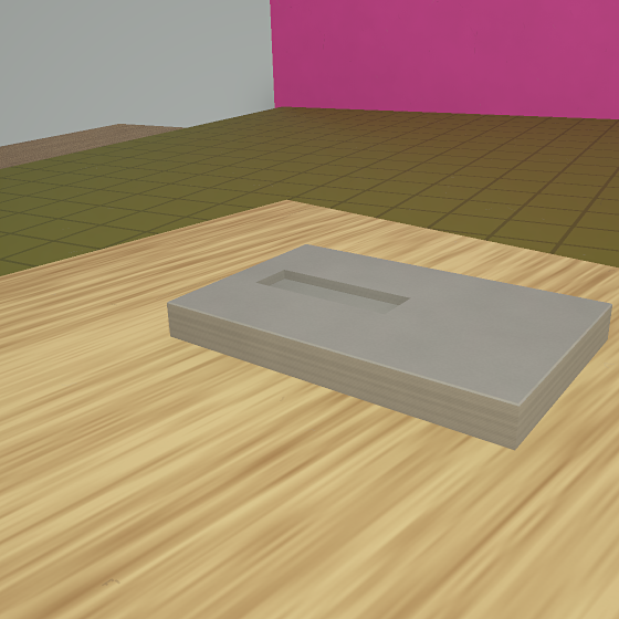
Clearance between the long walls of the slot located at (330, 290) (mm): 17
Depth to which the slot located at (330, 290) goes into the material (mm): 4
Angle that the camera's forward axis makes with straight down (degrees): 68
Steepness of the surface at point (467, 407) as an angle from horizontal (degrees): 90
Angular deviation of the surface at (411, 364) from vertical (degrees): 90
